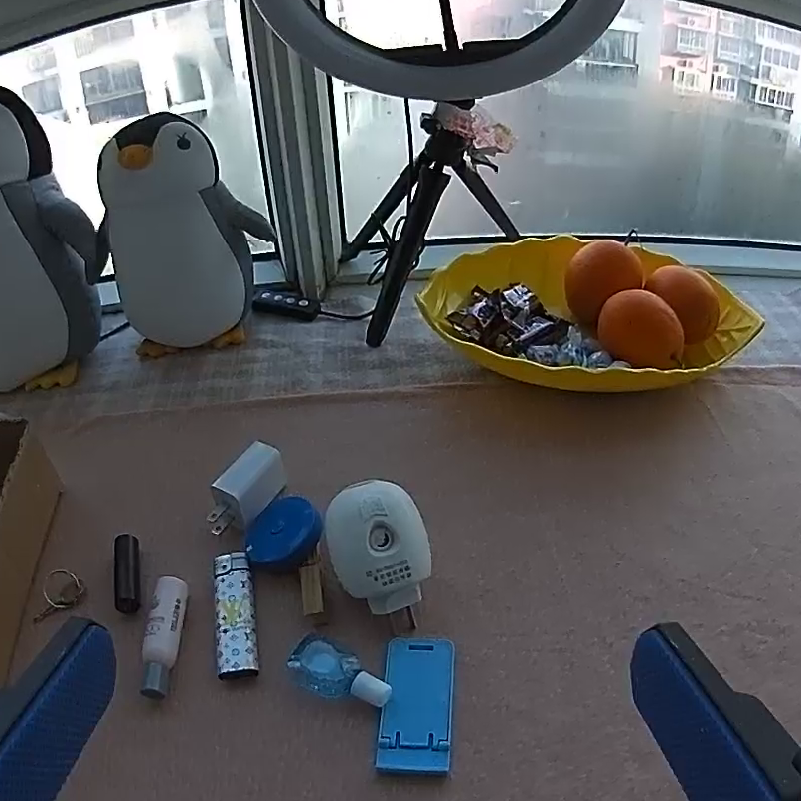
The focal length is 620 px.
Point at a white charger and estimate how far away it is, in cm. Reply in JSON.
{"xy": [249, 483], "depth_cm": 37.5}
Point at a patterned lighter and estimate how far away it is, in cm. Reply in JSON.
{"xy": [235, 629], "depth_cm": 32.5}
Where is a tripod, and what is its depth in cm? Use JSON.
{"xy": [431, 191], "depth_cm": 46.8}
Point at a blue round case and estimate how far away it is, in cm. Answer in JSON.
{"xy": [284, 538], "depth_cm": 35.6}
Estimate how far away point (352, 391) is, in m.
0.49
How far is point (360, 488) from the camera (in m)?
0.33
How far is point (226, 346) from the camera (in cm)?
55.0
